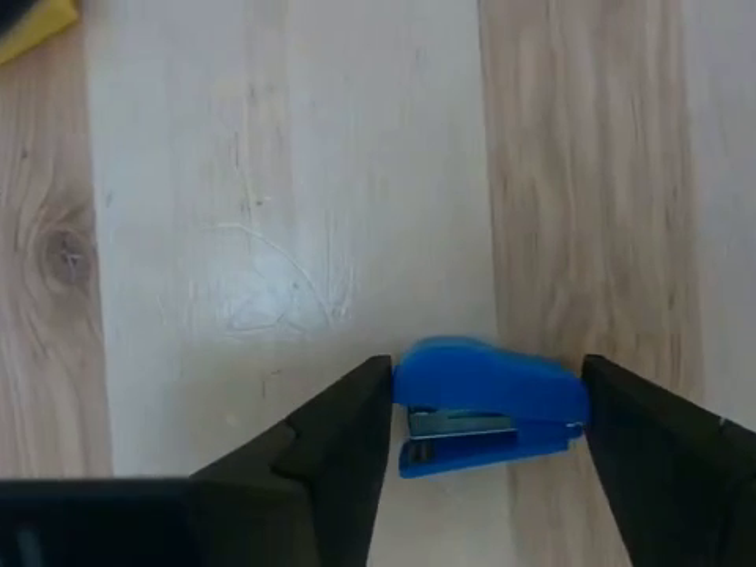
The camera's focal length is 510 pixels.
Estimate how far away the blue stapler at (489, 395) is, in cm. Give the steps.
True size ≈ 3.4 cm
Edges: (408, 410), (578, 380)
Size in the image = √((578 − 408)² + (410 − 380)²) = 173 px
Distance = focal length × true size / size in the image = 510 × 3.4 / 173 = 10.0 cm
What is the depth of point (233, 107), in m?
0.112
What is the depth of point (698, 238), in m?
0.115
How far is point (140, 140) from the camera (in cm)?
11.1
